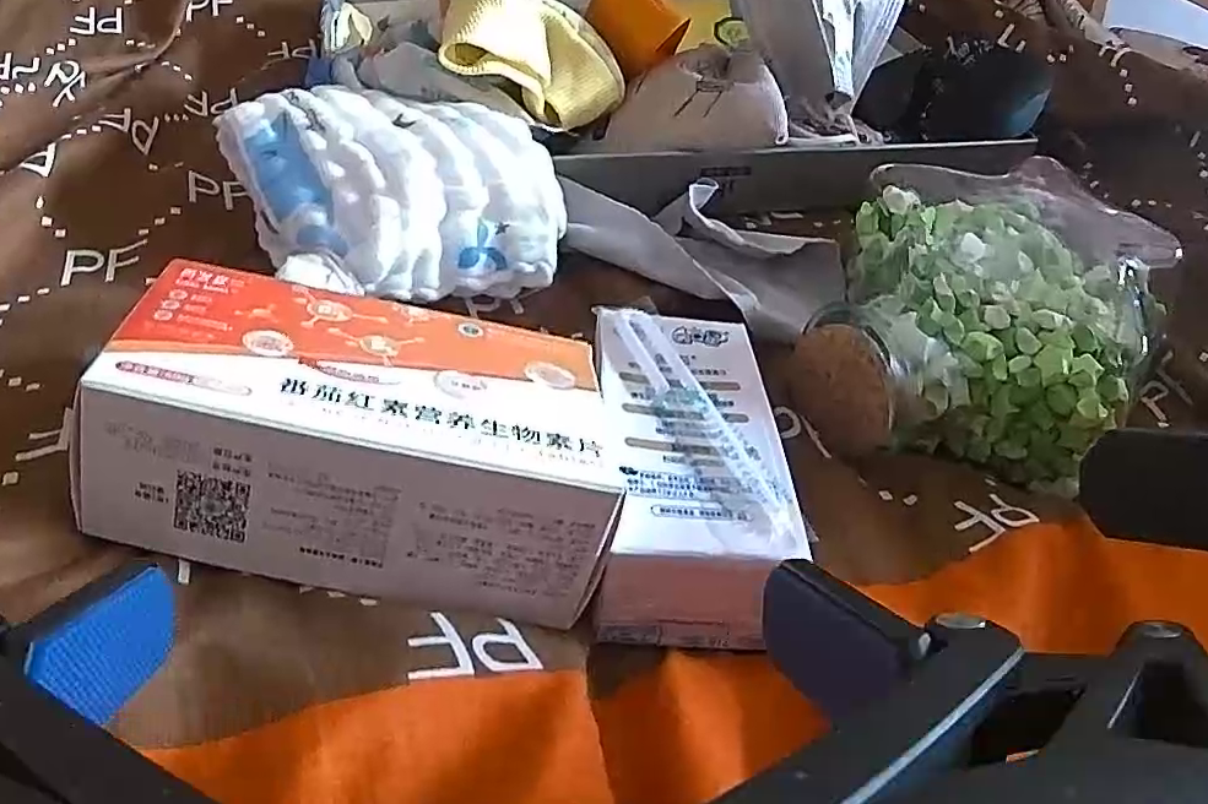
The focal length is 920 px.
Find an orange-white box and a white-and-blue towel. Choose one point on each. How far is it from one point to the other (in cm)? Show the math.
Orange-white box: pixel (348, 454), depth ≈ 20.2 cm
White-and-blue towel: pixel (397, 196), depth ≈ 32.5 cm
Difference across the image ≈ 7.8 cm
Depth difference = 32.5 - 20.2 = 12.3 cm
Straight-line distance = √(difference across the image² + depth difference²) = √(7.8² + 12.3²) = 14.6 cm
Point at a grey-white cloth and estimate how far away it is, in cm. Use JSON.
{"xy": [692, 239], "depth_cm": 34.8}
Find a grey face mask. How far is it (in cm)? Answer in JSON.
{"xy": [814, 12], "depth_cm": 39.7}
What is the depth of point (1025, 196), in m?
0.334
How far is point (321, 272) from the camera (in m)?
0.312
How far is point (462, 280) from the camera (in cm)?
33.6
